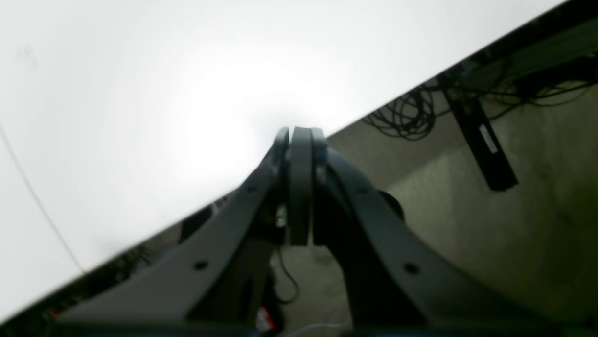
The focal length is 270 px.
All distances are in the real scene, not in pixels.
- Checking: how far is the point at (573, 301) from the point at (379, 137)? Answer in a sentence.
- The distance of the point at (573, 301) from the point at (379, 137) is about 38.4 inches.
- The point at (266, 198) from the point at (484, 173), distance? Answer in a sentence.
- The Euclidean distance from the point at (266, 198) to the point at (484, 173) measures 42.4 inches.
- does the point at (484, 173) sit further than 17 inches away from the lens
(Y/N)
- Y
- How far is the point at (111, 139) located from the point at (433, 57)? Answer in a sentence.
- From the point at (111, 139) to the point at (433, 57) it is 7.6 inches.
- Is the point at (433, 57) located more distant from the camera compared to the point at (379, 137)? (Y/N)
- N
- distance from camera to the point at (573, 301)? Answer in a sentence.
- From where the picture was taken, the point at (573, 301) is about 37.9 inches away.
